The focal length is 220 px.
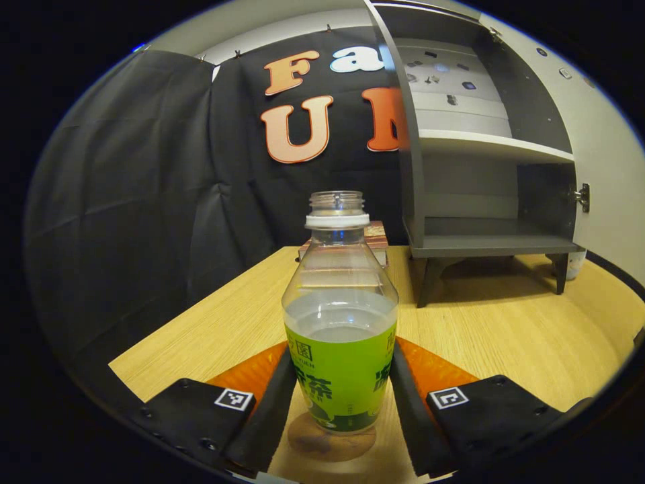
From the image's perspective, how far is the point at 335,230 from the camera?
10.3 centimetres

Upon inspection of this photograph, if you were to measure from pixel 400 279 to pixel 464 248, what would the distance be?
0.224 meters

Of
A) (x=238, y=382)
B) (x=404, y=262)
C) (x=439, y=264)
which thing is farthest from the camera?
(x=404, y=262)

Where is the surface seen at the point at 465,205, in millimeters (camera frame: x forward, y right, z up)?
(464, 370, 111)

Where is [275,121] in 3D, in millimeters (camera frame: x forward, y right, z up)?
(729, -200, 551)

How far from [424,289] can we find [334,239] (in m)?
0.321

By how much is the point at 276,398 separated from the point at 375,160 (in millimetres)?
749

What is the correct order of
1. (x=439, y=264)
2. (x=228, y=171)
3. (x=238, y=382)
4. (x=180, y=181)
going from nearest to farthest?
(x=238, y=382)
(x=439, y=264)
(x=180, y=181)
(x=228, y=171)

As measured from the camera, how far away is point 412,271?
50.4 cm

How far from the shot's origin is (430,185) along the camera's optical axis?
1.576 ft

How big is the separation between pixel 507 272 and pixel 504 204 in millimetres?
209

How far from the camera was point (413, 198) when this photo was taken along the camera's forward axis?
0.299 metres

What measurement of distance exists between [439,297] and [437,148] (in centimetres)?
33.7

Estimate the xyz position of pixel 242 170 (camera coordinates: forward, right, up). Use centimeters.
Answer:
(84.7, -35.6, 35.2)

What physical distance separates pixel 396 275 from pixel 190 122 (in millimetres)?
1029

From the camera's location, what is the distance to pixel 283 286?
52.3 centimetres

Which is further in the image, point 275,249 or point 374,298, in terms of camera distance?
point 275,249

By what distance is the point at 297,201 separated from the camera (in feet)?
2.706

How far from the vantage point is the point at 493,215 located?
439 mm

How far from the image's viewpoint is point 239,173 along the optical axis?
0.846 metres

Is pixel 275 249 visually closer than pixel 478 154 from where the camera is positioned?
No

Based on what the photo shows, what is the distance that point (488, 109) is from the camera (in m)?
0.374

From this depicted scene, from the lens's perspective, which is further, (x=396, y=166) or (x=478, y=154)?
(x=396, y=166)
